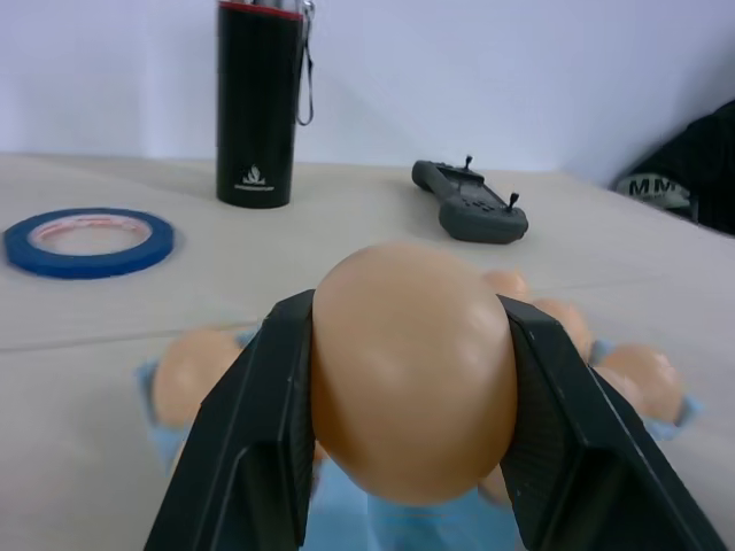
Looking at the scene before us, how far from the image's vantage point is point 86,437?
193 millimetres

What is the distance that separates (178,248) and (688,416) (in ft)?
1.239

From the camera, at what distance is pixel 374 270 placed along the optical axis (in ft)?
0.280

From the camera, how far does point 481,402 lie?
0.073m

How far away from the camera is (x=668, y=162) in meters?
0.893

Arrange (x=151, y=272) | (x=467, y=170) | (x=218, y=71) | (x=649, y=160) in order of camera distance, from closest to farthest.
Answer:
1. (x=151, y=272)
2. (x=218, y=71)
3. (x=467, y=170)
4. (x=649, y=160)

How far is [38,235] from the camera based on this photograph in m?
0.336

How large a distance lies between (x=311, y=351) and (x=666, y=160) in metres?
1.054

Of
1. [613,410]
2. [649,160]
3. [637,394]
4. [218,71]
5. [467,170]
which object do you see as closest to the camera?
[613,410]

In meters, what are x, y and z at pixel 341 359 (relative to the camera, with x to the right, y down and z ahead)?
(-0.004, 0.014, 0.077)

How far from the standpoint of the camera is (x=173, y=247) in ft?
1.216

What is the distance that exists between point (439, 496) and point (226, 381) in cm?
4.1

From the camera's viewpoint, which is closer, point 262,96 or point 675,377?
point 675,377

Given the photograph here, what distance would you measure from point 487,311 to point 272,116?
0.415 meters

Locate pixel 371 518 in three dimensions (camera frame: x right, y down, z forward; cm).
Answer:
(0.2, 8.1, 15.0)

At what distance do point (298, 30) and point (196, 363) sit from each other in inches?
14.14

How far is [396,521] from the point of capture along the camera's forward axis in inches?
6.05

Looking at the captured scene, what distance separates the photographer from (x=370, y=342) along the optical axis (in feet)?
0.248

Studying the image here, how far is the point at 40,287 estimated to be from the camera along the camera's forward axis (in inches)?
11.37

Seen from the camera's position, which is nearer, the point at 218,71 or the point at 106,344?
the point at 106,344

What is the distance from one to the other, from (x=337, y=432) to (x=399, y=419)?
0.012 metres

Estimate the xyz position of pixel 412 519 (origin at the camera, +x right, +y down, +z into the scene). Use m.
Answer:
(0.017, 0.085, 0.156)
